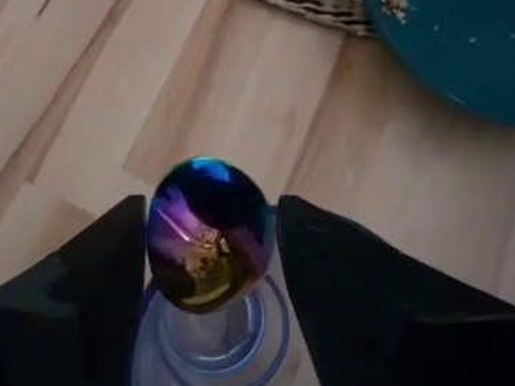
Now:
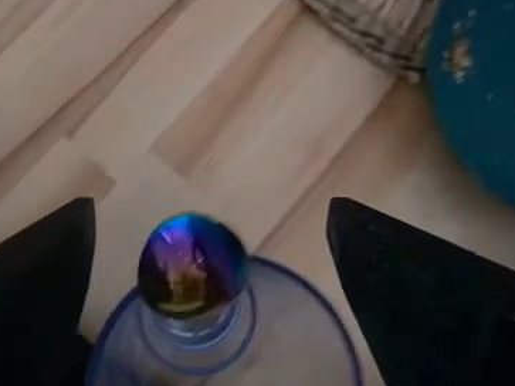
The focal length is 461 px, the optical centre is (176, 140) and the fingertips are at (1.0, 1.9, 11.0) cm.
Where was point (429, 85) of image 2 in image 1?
[378, 31]
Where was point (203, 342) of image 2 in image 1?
[232, 363]
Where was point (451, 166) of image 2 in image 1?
[424, 105]
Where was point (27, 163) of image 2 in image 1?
out of view
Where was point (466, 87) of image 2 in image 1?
[411, 25]
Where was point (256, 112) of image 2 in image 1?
[220, 102]
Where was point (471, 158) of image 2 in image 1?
[441, 88]
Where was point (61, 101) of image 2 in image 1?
[14, 145]
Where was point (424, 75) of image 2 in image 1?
[370, 25]
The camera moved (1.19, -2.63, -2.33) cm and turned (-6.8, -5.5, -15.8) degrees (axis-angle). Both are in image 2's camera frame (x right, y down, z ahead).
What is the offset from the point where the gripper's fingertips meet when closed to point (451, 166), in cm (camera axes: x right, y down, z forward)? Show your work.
Match in image 1: (424, 105)
Lens distortion: small
Without the rotation = (424, 105) rotated by (6.8, 5.5, 15.8) degrees = (494, 127)
Parallax in x = 494 - 451 = 43 px
Pixels from centre = 494 - 176 = 318 px
Depth = (focal length * move right - pixels from centre * move ahead) / parallax = (461 * 1.19 - 318 * (-2.33)) / 43 = (548.59 - (-740.94)) / 43 = 1289.53 / 43 = 30.0 cm
Right of the camera ≈ 18.1 cm
Down from the camera ≈ 1.7 cm
Offset = (right, down, depth) - fingertips = (18.1, 1.7, 30.0) - (1.0, 1.9, 11.0) = (17.1, -0.2, 19.0) cm
Between the fingers? no
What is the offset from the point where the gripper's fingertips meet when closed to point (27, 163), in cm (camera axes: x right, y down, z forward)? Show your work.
Match in image 1: out of view, so can't triangulate
Estimated depth ≈ 29.2 cm
Right of the camera = (x - centre x) * depth / focal length = (27 - 176) * 29.2 / 461 = -9.4 cm
Down from the camera = (y - centre y) * depth / focal length = (163 - 140) * 29.2 / 461 = 1.5 cm
Offset = (right, down, depth) - fingertips = (-9.4, 1.5, 29.2) - (1.0, 1.9, 11.0) = (-10.4, -0.4, 18.2) cm
Between the fingers? no
